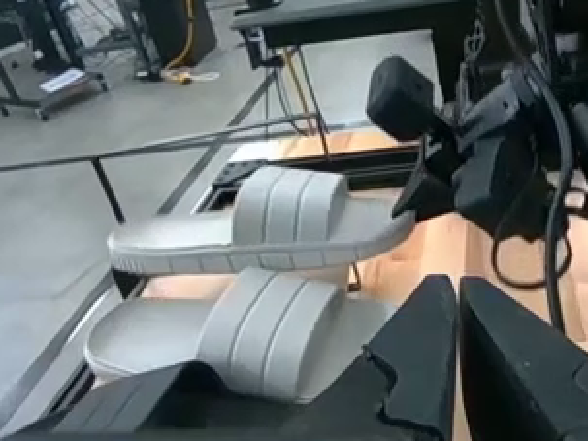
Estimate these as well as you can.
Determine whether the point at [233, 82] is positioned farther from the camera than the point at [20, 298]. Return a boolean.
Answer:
true
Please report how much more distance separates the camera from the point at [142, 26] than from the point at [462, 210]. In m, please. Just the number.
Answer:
4.01
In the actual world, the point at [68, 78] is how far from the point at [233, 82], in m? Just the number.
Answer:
1.23
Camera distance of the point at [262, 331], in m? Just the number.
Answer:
0.43
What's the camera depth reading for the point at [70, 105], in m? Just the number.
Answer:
4.52
